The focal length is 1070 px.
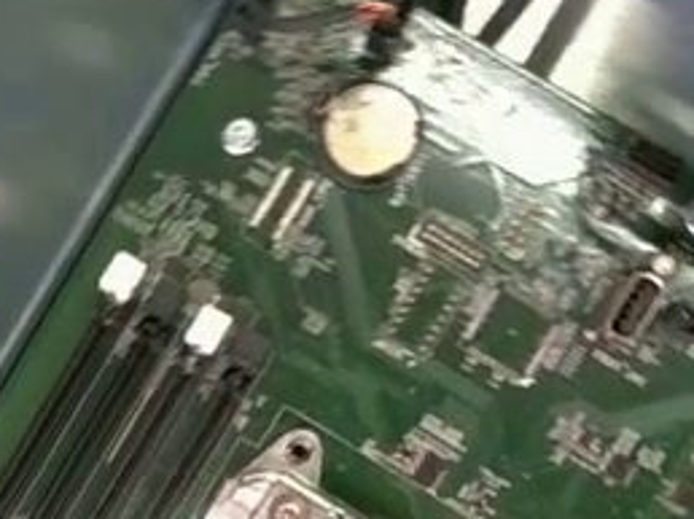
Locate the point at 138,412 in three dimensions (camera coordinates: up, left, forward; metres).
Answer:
(-0.033, 0.045, 0.225)

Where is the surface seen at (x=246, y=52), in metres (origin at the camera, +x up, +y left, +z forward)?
(0.045, 0.022, 0.240)

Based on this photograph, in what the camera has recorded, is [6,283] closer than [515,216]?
Yes

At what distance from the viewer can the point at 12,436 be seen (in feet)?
0.738

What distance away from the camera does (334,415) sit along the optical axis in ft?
0.755

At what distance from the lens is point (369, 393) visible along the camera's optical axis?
0.231 meters

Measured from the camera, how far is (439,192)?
0.238m

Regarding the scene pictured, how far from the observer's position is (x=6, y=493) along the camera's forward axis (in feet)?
0.721

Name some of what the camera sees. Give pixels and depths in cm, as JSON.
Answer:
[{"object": "coin battery", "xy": [369, 130], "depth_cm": 23.3}]

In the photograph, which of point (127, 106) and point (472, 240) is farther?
point (472, 240)

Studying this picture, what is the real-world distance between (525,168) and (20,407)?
121 millimetres

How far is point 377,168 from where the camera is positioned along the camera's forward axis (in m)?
0.232

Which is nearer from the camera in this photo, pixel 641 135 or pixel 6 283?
pixel 6 283

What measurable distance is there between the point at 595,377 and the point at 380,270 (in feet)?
0.169

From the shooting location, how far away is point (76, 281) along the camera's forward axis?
0.754 feet

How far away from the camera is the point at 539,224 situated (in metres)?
0.239

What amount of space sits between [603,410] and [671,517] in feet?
0.089

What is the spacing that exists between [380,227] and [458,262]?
0.018 m
